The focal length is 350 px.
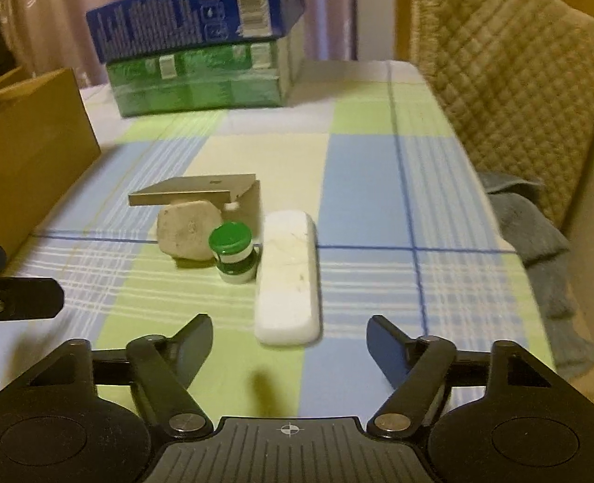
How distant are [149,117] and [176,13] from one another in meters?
0.168

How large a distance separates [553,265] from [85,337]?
2.194 feet

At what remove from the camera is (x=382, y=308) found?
22.1 centimetres

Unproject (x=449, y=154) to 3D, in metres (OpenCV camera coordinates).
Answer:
(0.163, -0.092, 0.341)

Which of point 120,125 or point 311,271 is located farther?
point 120,125

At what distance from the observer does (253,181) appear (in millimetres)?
298

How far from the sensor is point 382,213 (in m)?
0.284

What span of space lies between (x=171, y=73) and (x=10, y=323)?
0.363 meters

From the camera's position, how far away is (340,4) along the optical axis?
1.133 metres

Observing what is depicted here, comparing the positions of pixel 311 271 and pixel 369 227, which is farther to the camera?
pixel 369 227

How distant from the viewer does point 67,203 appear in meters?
0.334

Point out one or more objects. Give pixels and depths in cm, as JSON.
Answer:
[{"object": "flat grey metal block", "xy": [197, 190], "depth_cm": 25.8}, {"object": "long white bar", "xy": [289, 276], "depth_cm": 22.6}, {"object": "quilted cover", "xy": [509, 77], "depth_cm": 47.9}, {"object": "blue-grey cloth", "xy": [543, 250], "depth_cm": 49.0}, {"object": "green-capped small jar", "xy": [233, 253], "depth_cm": 22.7}, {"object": "open cardboard box", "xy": [9, 148], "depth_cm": 25.3}]

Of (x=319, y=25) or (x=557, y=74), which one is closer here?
(x=557, y=74)

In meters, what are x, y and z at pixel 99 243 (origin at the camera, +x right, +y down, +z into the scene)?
(-0.180, 0.002, 0.285)

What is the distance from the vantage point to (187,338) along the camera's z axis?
108mm

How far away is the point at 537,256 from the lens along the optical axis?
493 millimetres

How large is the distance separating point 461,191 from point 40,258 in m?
0.410

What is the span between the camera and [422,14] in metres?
0.446
